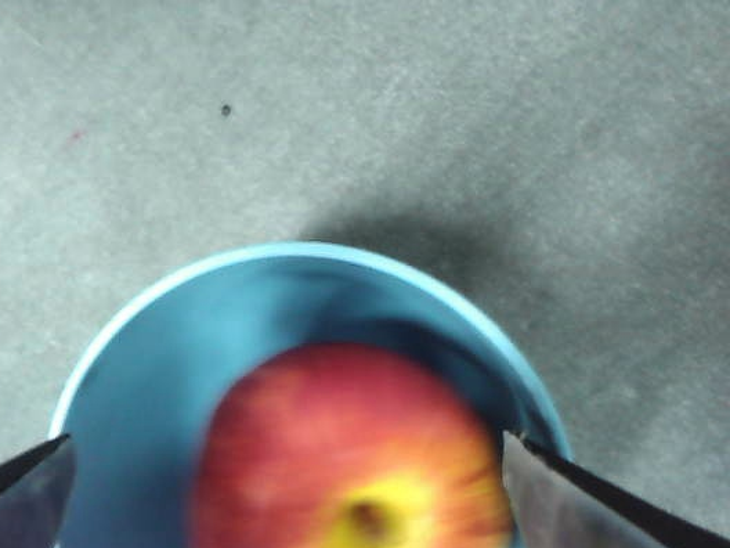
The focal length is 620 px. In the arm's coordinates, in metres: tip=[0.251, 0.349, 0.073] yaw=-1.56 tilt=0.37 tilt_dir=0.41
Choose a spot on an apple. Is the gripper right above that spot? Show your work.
Apple: at (347, 501)
Going straight down, the gripper lands at: (297, 450)
Error right in the picture ≈ 0.011 m
Error up in the picture ≈ -0.010 m
Picture right, in the arm's axes = (cos(yaw), sin(yaw)) = (cos(-1.56), sin(-1.56)) = (0.011, -1.000)
Picture up, in the arm's axes = (-sin(yaw), cos(yaw)) = (1.000, 0.011)
Move = error right × picture right + error up × picture up = 0.011 × (0.011, -1.000) + (-0.010) × (1.000, 0.011) = (-0.010, -0.011) m
Target = tip + move = (0.251, 0.349) + (-0.010, -0.011) = (0.241, 0.338) m
Distance to move = √((-0.010)² + (-0.011)²) = 0.015 m
Lined up (within 0.02 m)? 0.015 < 0.02, so yes
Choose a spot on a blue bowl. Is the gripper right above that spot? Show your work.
Blue bowl: at (147, 384)
Going straight down, the gripper lands at: (297, 450)
Error right in the picture ≈ -0.045 m
Error up in the picture ≈ 0.009 m
Picture right, in the arm's axes = (cos(yaw), sin(yaw)) = (cos(-1.56), sin(-1.56)) = (0.011, -1.000)
Picture up, in the arm's axes = (-sin(yaw), cos(yaw)) = (1.000, 0.011)
Move = error right × picture right + error up × picture up = -0.045 × (0.011, -1.000) + 0.009 × (1.000, 0.011) = (0.009, 0.045) m
Target = tip + move = (0.251, 0.349) + (0.009, 0.045) = (0.260, 0.394) m
Distance to move = √(0.009² + 0.045²) = 0.046 m
Lined up (within 0.02 m)? 0.046 ≥ 0.02, so no
